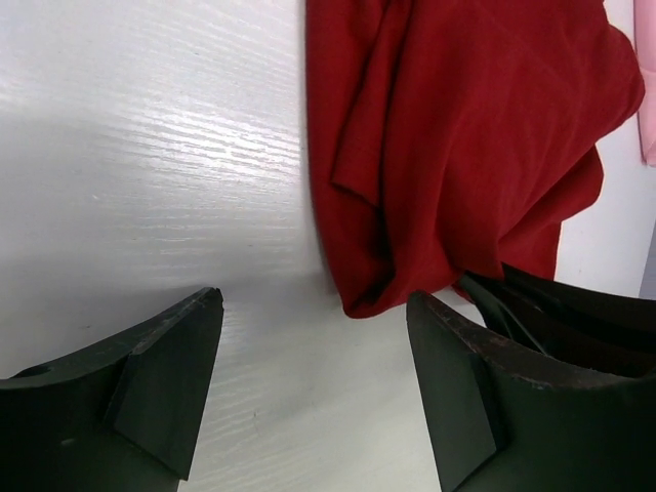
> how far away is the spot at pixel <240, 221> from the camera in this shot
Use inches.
6.0
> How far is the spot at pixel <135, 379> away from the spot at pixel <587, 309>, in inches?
6.9
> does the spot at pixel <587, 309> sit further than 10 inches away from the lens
No.
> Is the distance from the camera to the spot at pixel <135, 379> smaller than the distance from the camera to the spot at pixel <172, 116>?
Yes.
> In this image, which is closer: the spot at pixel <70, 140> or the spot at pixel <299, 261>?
spot at pixel <70, 140>
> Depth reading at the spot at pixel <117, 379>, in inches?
3.1
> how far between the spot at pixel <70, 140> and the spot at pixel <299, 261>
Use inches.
3.7
